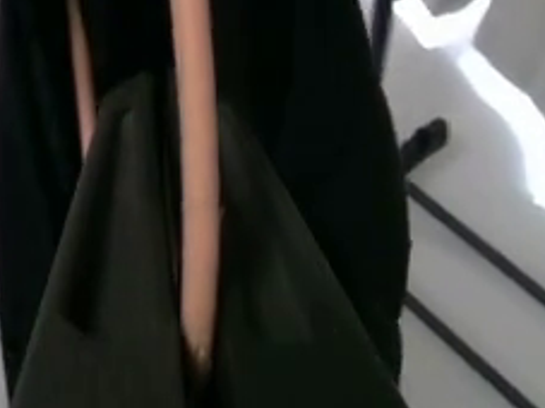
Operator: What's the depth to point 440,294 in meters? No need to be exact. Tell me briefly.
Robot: It's 1.3 m away.
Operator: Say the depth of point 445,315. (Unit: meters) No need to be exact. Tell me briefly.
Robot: It's roughly 1.2 m from the lens.
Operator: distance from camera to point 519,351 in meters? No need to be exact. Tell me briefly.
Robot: 1.2 m.
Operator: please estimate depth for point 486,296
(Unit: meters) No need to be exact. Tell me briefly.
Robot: It's roughly 1.3 m from the lens.
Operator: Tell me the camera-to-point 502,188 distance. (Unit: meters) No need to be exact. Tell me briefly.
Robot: Somewhere near 1.3 m.
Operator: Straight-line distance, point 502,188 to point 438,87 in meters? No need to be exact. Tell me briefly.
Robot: They're about 0.2 m apart.
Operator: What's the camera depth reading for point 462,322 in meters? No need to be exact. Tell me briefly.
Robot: It's about 1.2 m away.
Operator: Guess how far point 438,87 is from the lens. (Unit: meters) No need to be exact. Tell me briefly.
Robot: Somewhere near 1.4 m.
